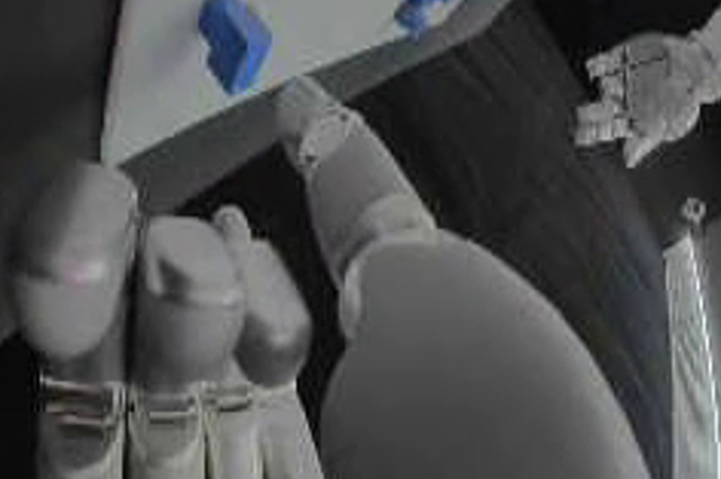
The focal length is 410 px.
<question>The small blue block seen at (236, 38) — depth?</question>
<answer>11.9 cm</answer>
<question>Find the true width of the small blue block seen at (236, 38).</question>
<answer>2.0 cm</answer>
